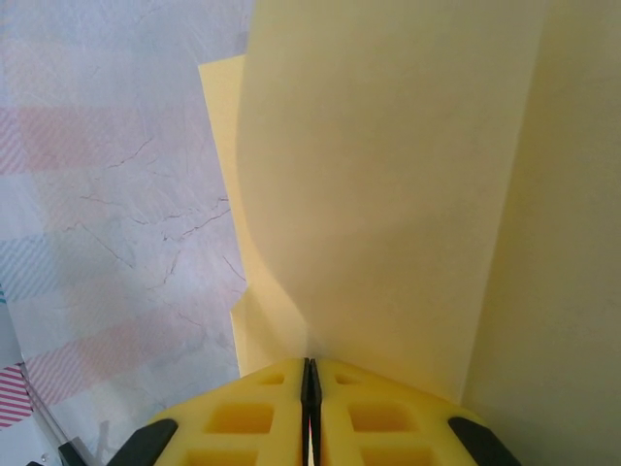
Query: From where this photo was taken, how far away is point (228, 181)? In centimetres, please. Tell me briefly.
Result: In camera coordinates, point (228, 181) has a depth of 10.1 centimetres.
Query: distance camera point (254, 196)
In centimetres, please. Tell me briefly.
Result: The camera depth at point (254, 196) is 9.5 centimetres.
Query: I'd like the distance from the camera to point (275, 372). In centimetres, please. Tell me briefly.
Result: The distance from the camera to point (275, 372) is 8.1 centimetres.
